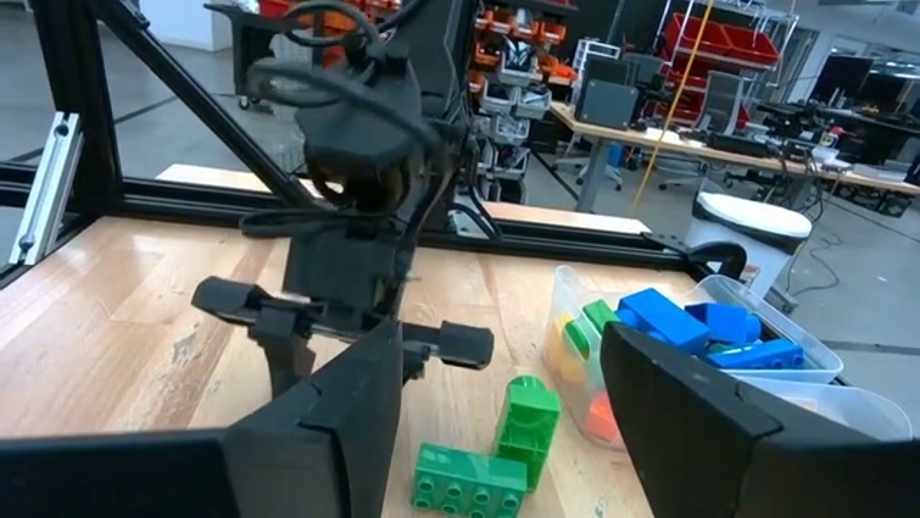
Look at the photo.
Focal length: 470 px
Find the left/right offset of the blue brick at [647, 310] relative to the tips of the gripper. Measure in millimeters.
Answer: right: 125mm
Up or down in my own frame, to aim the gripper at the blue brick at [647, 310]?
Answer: down
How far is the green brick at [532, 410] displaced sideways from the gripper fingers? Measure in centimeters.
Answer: right: 3.0cm
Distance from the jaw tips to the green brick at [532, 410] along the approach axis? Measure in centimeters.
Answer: about 12.9cm
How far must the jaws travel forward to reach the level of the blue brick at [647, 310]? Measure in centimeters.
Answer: about 21.4cm
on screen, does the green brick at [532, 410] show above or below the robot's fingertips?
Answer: below
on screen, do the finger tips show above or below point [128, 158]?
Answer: below
